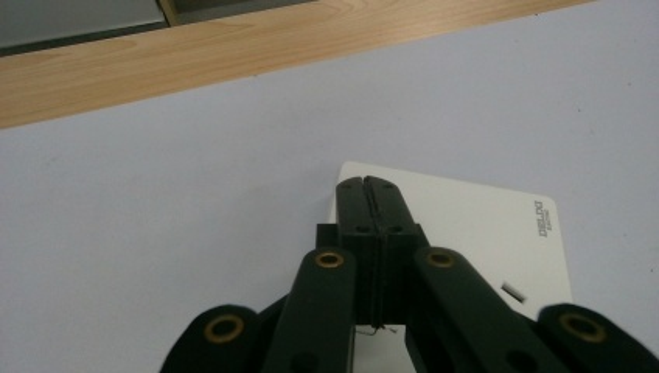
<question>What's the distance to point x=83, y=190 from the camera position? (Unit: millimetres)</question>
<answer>155</answer>
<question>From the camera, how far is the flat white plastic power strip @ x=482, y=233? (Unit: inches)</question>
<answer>4.8</answer>
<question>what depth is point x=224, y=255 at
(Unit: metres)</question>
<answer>0.141</answer>
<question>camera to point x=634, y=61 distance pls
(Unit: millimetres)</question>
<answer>212</answer>
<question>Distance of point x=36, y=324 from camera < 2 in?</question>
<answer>No.</answer>
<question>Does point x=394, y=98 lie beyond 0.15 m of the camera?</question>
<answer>Yes.</answer>
